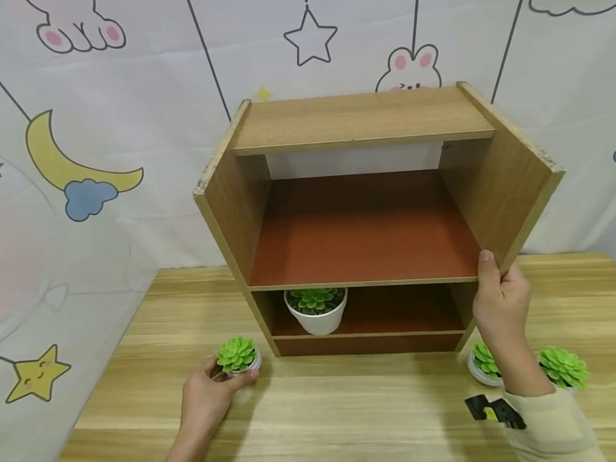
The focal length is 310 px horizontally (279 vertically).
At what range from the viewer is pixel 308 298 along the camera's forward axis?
42.8 centimetres

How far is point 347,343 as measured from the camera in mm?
519

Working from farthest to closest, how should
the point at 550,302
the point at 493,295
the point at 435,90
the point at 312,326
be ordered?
the point at 550,302
the point at 312,326
the point at 435,90
the point at 493,295

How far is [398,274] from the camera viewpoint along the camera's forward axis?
391mm

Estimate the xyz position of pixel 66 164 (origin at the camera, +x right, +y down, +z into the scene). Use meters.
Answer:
(-0.399, -0.121, 0.533)

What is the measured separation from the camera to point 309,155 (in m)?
0.539

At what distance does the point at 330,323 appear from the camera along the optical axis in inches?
19.54

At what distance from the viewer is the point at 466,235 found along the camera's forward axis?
1.405ft

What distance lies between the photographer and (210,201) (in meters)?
0.303

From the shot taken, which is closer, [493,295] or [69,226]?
[493,295]

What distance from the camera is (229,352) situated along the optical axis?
496 millimetres

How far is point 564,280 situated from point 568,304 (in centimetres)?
6.0

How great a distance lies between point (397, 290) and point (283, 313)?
0.617 ft

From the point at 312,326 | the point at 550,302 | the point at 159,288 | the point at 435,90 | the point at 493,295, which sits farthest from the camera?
the point at 159,288

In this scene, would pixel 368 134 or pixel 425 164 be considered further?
pixel 425 164

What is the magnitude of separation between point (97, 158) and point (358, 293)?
0.502 meters

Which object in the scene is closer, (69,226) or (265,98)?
(265,98)

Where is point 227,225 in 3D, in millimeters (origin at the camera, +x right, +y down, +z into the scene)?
(-86, -6, 340)

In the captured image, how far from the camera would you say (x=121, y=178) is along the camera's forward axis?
1.898 feet

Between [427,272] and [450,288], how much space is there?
0.164 meters

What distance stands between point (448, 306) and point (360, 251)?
216mm

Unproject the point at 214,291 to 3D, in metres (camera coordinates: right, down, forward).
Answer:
(-0.204, 0.147, 0.695)

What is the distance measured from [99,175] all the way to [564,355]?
81.6 centimetres
